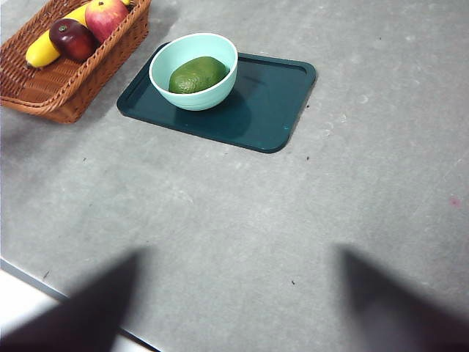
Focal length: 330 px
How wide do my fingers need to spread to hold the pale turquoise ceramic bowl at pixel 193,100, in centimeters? I'd estimate 11.6 cm.
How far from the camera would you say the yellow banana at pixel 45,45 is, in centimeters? The depth is 52.6 cm.
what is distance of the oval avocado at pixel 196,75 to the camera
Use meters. Close to 0.437 m.
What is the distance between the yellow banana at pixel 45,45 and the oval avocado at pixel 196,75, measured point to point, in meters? Roughly 0.276 m in a straight line.
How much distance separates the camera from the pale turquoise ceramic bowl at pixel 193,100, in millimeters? Around 412 mm.
